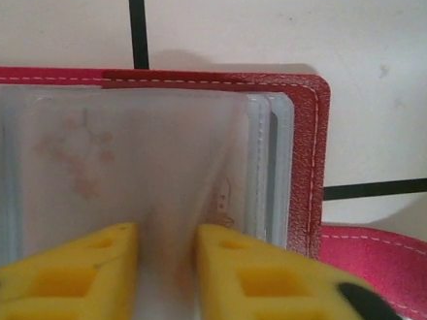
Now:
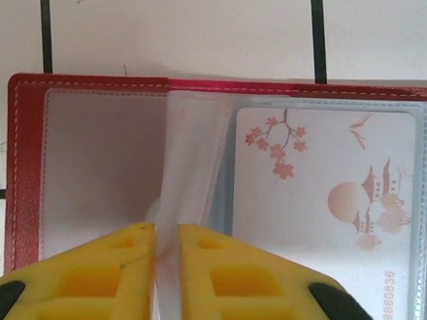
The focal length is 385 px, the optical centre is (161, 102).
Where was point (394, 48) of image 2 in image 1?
[230, 22]
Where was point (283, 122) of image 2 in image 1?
[83, 125]
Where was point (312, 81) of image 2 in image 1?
[131, 66]
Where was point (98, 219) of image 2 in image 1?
out of view
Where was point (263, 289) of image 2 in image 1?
on the gripper
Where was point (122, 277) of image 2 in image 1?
on the gripper
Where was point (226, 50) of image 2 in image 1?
[13, 25]
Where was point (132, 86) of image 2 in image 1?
out of view
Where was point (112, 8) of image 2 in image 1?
out of view
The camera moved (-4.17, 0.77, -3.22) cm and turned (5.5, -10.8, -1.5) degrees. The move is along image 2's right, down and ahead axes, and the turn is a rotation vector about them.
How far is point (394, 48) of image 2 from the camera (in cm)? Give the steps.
Match in image 1: (230, 22)
Lens distortion: small
Without the rotation = (230, 22) rotated by (-5.5, 10.8, 1.5) degrees = (309, 60)
Disparity in x = 309 − 394 = -85 px
Pixels from centre = 309 − 161 = 148 px
Depth = (focal length × move right − pixels from centre × move ahead) ÷ disparity = (385 × (-4.17) − 148 × (-3.22)) ÷ (-85) = (-1605.45 − (-476.56)) ÷ (-85) = -1128.89 ÷ (-85) = 13.3 cm
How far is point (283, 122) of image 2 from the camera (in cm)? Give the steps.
Match in image 1: (83, 125)
Lens distortion: small
Without the rotation = (83, 125) rotated by (-5.5, 10.8, 1.5) degrees = (155, 161)
Disparity in x = 155 − 283 = -128 px
Pixels from centre = 155 − 161 = -6 px
Depth = (focal length × move right − pixels from centre × move ahead) ÷ disparity = (385 × (-4.17) − (-6) × (-3.22)) ÷ (-128) = (-1605.45 − 19.32) ÷ (-128) = -1624.77 ÷ (-128) = 12.7 cm
